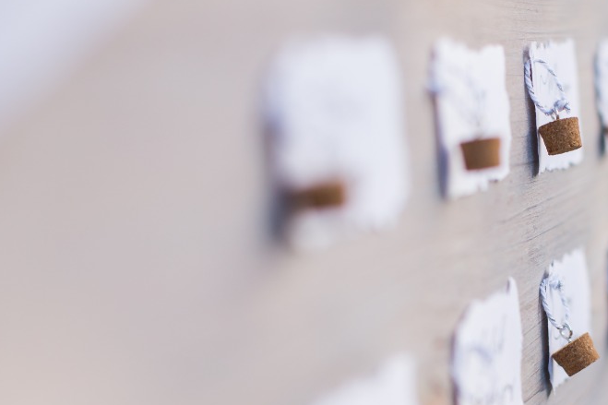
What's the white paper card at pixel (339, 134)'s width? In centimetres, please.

4.9 cm

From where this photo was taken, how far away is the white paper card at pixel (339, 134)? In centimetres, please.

54.0 cm

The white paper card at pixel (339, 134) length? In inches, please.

2.9 in

